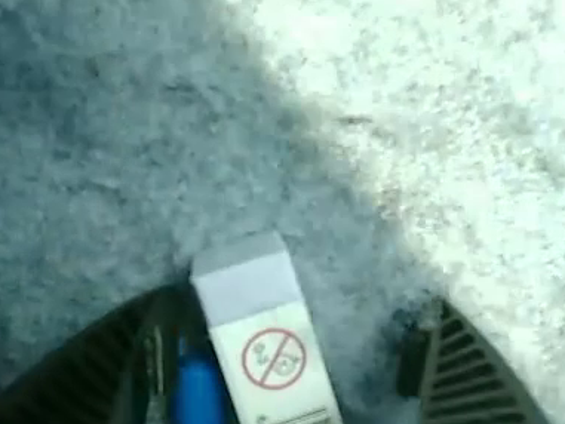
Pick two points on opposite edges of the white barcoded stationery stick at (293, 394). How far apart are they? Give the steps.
Actual size ≈ 1.5 cm
Endpoints: (236, 414), (330, 382)
Size in pixels = √((330 - 236)² + (414 - 382)²) = 99 px
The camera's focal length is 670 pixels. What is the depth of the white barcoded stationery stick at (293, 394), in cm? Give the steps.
Depth = focal length × actual size / size in pixels = 670 × 1.5 / 99 = 10.2 cm
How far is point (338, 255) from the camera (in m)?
0.117
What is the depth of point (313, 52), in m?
0.110
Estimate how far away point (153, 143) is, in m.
0.112
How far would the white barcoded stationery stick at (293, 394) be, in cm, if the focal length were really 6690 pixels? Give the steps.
Depth = focal length × actual size / size in pixels = 6690 × 1.5 / 99 = 101.4 cm
